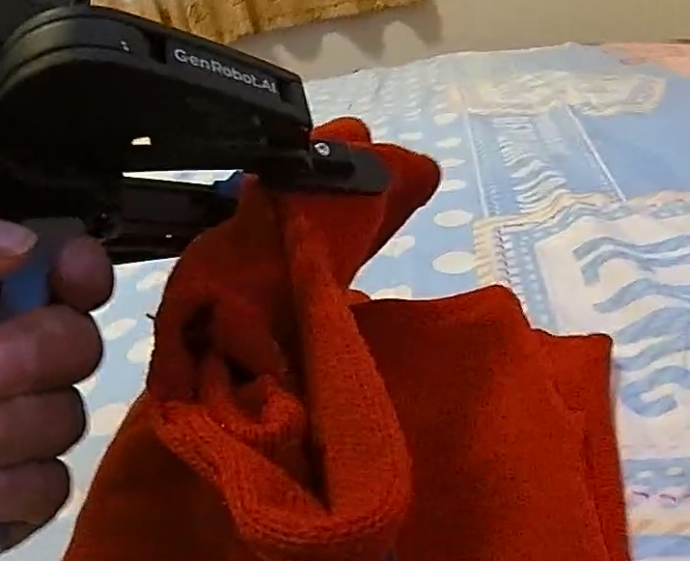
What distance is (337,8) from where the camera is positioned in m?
1.781

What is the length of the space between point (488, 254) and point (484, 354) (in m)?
0.133

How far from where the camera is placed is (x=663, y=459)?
21.3 centimetres

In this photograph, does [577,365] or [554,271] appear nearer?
[577,365]

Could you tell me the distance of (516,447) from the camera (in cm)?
21.1

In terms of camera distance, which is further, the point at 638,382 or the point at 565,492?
the point at 638,382

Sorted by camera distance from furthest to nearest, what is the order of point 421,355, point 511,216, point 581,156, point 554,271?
point 581,156 → point 511,216 → point 554,271 → point 421,355

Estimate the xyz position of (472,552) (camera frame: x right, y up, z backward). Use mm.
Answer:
(43, -88, -177)

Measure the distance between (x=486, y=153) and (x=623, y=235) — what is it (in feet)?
0.694

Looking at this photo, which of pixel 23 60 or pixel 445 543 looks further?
pixel 445 543

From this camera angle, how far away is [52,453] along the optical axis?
0.129 m

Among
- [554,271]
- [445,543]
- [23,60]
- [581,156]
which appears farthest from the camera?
[581,156]

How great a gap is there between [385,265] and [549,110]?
15.24 inches

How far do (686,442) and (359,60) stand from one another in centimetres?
181.1

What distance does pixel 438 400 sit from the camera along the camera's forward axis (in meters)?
0.244

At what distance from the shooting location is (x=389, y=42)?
1.802 metres

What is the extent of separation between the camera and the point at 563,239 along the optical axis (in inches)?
14.94

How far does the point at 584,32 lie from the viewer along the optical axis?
1700 millimetres

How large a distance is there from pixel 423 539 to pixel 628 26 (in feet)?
6.468

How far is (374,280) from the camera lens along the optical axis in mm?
377

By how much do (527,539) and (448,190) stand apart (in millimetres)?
350

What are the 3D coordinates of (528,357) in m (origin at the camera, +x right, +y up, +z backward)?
(0.082, -0.033, -0.255)

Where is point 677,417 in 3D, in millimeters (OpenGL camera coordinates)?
(148, -55, -229)
